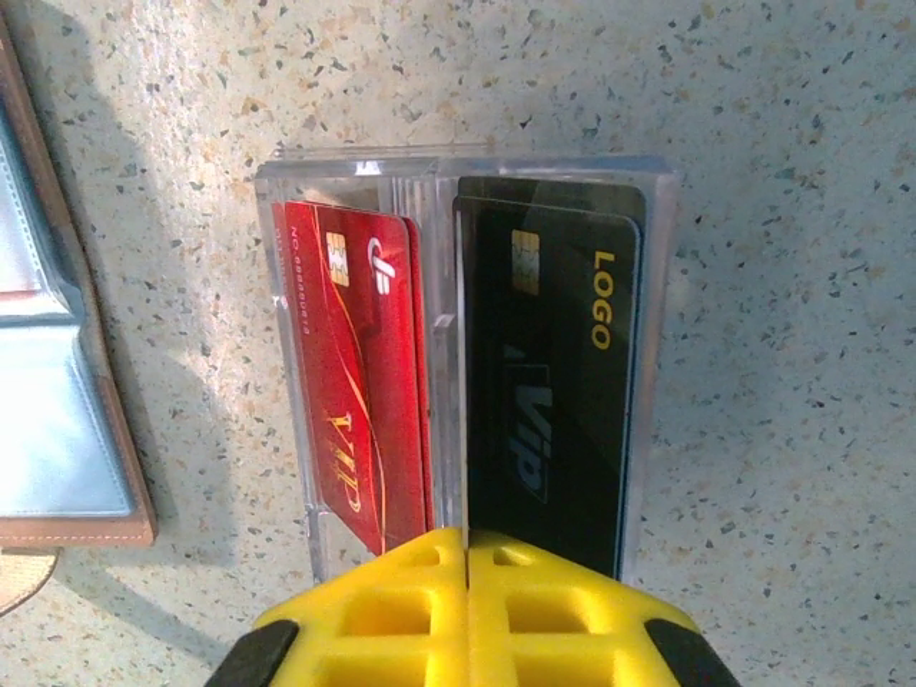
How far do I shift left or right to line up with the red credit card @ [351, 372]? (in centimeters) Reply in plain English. The lateral shift required before the jaws line up with the red credit card @ [351, 372] is 2.5 cm left.
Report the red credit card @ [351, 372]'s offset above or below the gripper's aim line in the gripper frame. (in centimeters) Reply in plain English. Relative to where the jaws point in the wrist view, the red credit card @ [351, 372] is 1.4 cm up.
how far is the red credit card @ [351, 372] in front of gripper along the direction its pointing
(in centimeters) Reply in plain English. Looking down the gripper's axis, the fingertips are behind the red credit card @ [351, 372] by 3.8 cm.
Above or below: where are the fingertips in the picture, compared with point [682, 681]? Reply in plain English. In the picture, the fingertips are above point [682, 681].
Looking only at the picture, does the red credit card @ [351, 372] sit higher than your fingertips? Yes.
